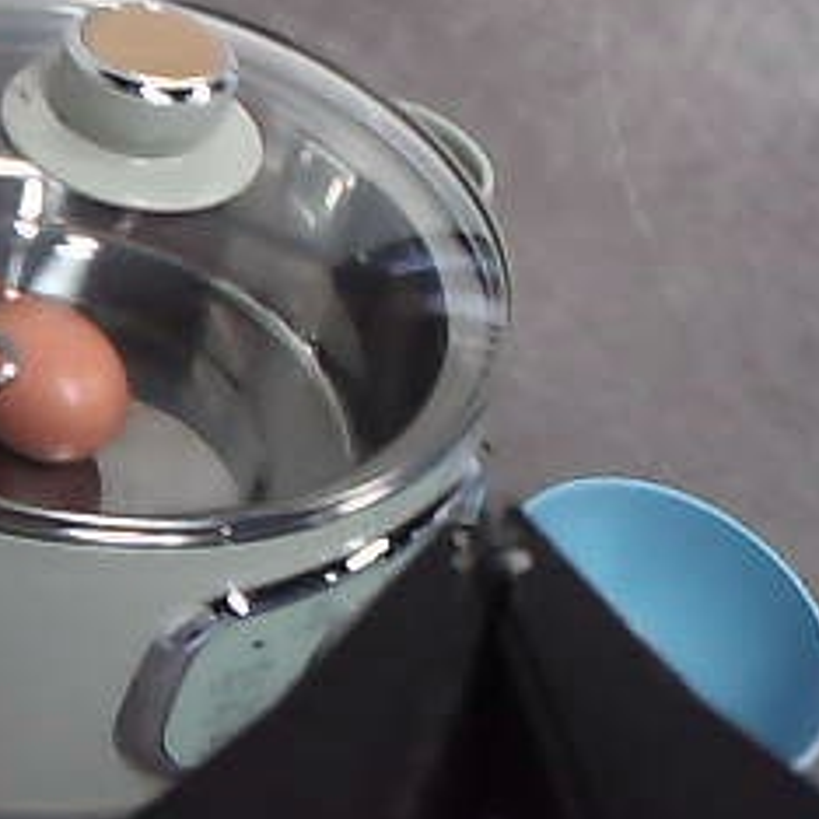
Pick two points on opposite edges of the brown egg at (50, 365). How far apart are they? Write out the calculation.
Actual size ≈ 4.8 cm
Opposite edges: (50, 299), (50, 463)
Size in pixels = 463 − 299 = 164 px
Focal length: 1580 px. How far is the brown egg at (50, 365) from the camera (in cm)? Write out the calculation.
Distance from the camera = focal length × actual size ÷ size in pixels = 1580 × 4.8 ÷ 164 = 46.2 cm
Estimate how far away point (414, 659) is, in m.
0.102
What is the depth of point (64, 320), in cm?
47.0
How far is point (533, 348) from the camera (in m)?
0.680
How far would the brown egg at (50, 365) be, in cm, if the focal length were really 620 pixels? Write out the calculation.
Distance from the camera = focal length × actual size ÷ size in pixels = 620 × 4.8 ÷ 164 = 18.1 cm
